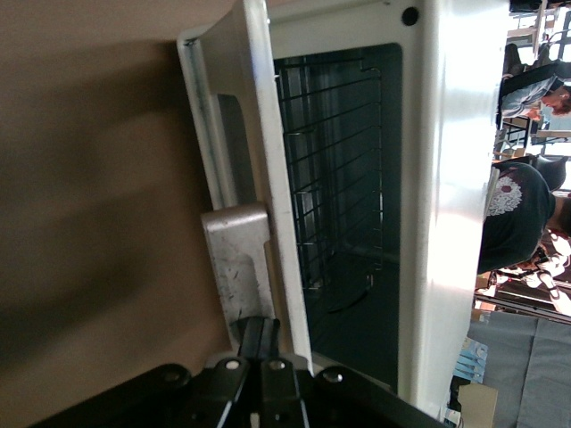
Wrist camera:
Tell me how far into the scene pixel 289,212 sits, measured from the camera.
Answer: 14.7 centimeters.
what depth is pixel 269,235 at
Answer: 15.0 centimeters.
what's the real distance pixel 411,249 to pixel 202,379
Answer: 13.5 centimeters.
Distance of pixel 411,249 from the lens?
Answer: 19.3 centimeters.
Are the camera and pixel 241,78 less than 33 centimeters apart? Return a boolean.
Answer: True
Give the depth of pixel 368,36 relative to the camera.
Answer: 16.6 centimeters.
